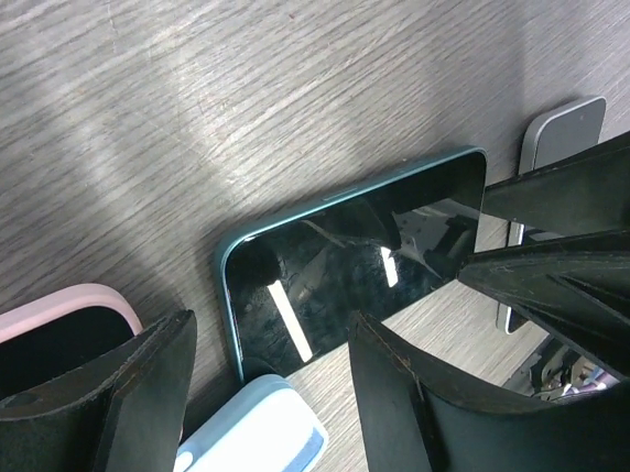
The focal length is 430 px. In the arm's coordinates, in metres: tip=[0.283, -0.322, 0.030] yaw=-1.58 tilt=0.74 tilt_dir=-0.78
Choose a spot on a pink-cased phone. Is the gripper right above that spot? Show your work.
Pink-cased phone: pixel (9, 325)
Going straight down, the gripper lands at: (250, 305)
Error right in the image ≈ -0.074 m
Error up in the image ≈ 0.015 m (as if seen from straight overhead; perspective puts the point's pixel below the landing spot)
Image right, in the arm's axes = (cos(yaw), sin(yaw)) = (cos(-1.58), sin(-1.58)) = (-0.009, -1.000)
Image up, in the arm's axes = (-sin(yaw), cos(yaw)) = (1.000, -0.009)
Move = error right × image right + error up × image up = -0.074 × (-0.009, -1.000) + 0.015 × (1.000, -0.009) = (0.016, 0.074) m
Goal = tip + move = (0.283, -0.322) + (0.016, 0.074) = (0.299, -0.248) m
Distance to move = √(0.016² + 0.074²) = 0.076 m
Lined up (within 0.02 m)? 0.076 ≥ 0.02, so no
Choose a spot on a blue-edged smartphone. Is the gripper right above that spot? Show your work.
Blue-edged smartphone: pixel (373, 247)
Going straight down, the gripper lands at: (250, 305)
Error right in the image ≈ 0.061 m
Error up in the image ≈ 0.013 m
Image right, in the arm's axes = (cos(yaw), sin(yaw)) = (cos(-1.58), sin(-1.58)) = (-0.009, -1.000)
Image up, in the arm's axes = (-sin(yaw), cos(yaw)) = (1.000, -0.009)
Move = error right × image right + error up × image up = 0.061 × (-0.009, -1.000) + 0.013 × (1.000, -0.009) = (0.012, -0.061) m
Goal = tip + move = (0.283, -0.322) + (0.012, -0.061) = (0.295, -0.383) m
Distance to move = √(0.012² + (-0.061)²) = 0.062 m
Lined up (within 0.02 m)? 0.062 ≥ 0.02, so no
